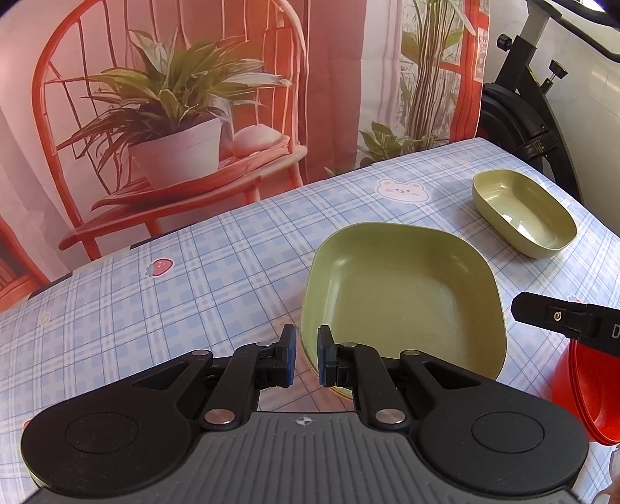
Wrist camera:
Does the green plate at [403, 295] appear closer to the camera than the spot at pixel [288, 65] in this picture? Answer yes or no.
yes
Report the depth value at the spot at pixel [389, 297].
19.2 centimetres
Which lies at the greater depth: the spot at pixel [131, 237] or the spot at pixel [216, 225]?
the spot at pixel [131, 237]
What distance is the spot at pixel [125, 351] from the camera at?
21.0 centimetres
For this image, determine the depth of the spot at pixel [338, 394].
17.9 centimetres
